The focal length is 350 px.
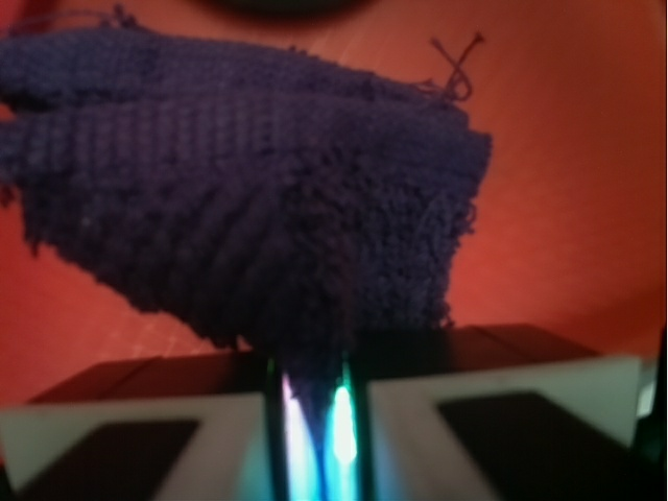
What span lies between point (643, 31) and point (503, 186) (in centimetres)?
9.8

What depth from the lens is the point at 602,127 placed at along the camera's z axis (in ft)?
0.40

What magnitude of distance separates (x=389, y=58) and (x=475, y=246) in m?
0.07

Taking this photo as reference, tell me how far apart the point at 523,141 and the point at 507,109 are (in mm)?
13

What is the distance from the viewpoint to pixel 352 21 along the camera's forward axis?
105mm

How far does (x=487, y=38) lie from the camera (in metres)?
0.11

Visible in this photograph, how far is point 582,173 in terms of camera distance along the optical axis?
0.400ft

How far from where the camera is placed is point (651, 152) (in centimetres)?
12.5

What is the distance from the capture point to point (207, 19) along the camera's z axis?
0.10 metres

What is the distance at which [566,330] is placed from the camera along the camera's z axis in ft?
0.42

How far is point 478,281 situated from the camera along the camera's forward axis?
119 mm

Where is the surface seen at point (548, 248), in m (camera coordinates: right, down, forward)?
(0.084, -0.002, 0.121)

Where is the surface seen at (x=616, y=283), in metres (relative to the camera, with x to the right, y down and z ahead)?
(0.121, 0.011, 0.130)

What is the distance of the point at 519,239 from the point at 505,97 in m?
0.05

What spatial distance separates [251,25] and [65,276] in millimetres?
96

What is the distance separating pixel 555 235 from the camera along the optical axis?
4.79 inches

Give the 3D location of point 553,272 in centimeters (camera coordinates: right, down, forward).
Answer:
(8.7, 0.6, 12.3)

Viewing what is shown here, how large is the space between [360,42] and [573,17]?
85 mm
